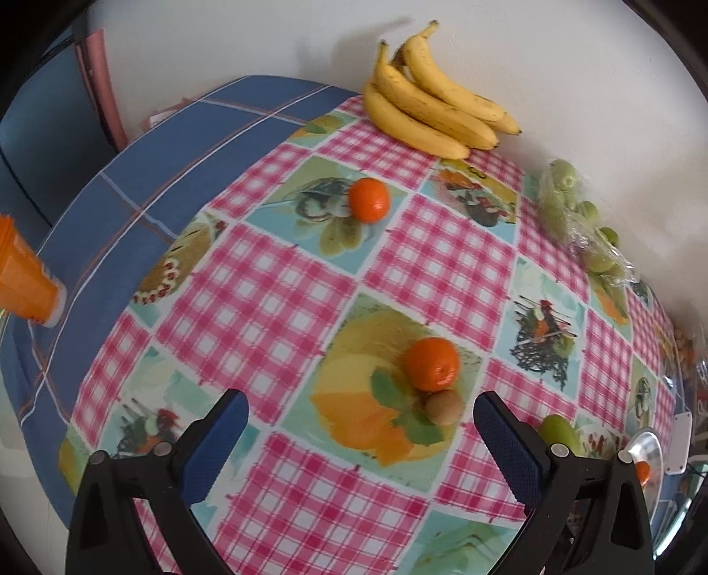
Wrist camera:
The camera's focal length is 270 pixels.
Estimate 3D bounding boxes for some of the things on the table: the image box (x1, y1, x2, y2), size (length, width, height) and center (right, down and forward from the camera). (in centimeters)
- small brown ball: [425, 389, 465, 426], [2.6, 2.3, 2.1], [6.0, 8.1, 16.5] cm

